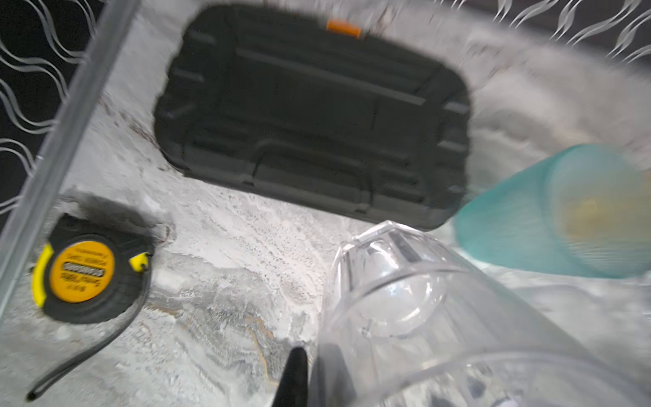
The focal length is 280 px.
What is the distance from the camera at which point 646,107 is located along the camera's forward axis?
34.9 centimetres

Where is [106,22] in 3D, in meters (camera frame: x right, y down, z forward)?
(-0.261, -0.201, 0.332)

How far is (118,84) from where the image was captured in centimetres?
27.1

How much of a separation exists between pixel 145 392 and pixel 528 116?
453 millimetres

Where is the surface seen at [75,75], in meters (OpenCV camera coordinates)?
(-0.281, -0.134, 0.312)

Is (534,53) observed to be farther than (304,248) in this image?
Yes

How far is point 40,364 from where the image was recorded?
0.707 feet

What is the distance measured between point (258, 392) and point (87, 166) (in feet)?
0.788

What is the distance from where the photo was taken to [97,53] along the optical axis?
318 mm

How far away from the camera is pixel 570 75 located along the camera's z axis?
0.346 metres

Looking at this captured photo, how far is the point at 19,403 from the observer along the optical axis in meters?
0.209

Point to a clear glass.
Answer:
[402, 298]

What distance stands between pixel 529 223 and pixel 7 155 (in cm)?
43.9

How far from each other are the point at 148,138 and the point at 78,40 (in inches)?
6.29

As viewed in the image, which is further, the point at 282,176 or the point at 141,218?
the point at 141,218

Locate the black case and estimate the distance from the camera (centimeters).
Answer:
(311, 111), 21.8 centimeters

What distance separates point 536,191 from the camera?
7.16 inches

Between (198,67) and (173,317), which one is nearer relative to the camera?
(198,67)

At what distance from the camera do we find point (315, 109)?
218 millimetres
